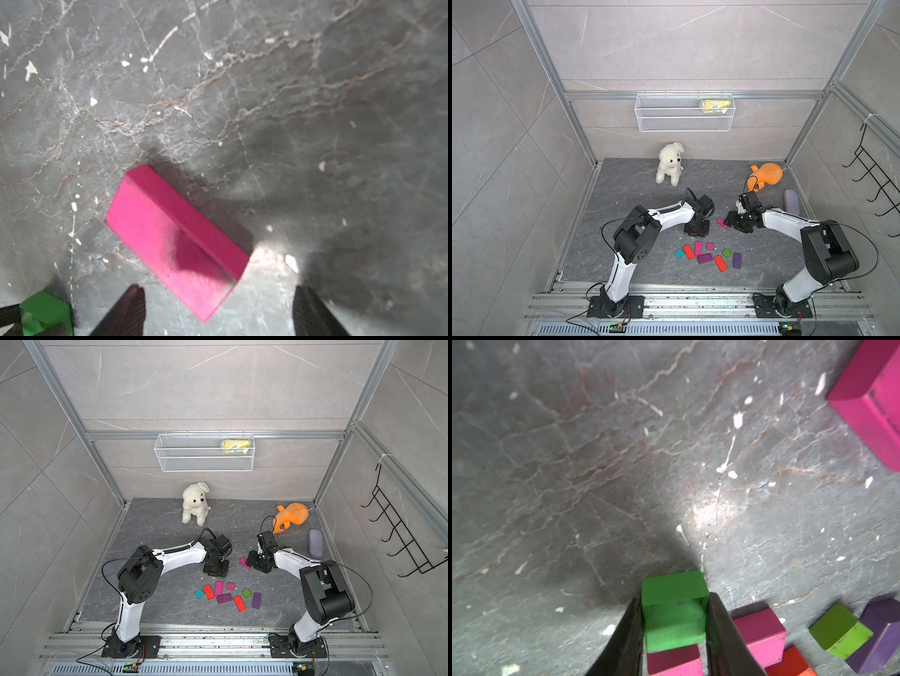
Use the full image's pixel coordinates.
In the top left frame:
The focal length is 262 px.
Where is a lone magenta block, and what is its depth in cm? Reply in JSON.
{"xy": [178, 241], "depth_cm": 10.1}
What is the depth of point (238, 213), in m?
0.10
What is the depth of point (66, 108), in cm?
13.3
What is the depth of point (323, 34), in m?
0.08
